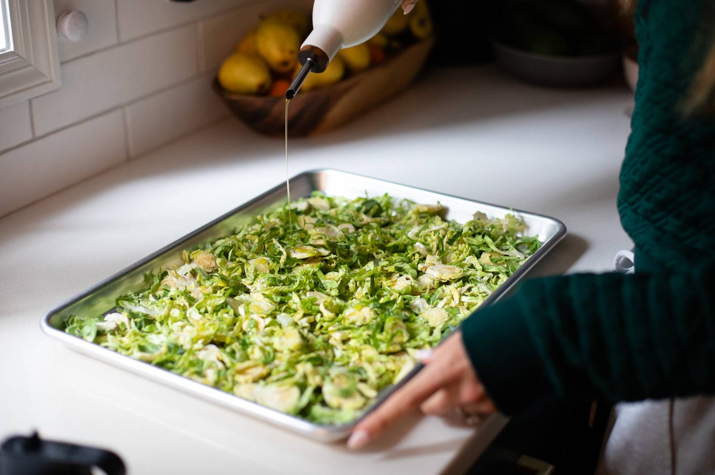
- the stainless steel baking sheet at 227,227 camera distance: 129 cm.
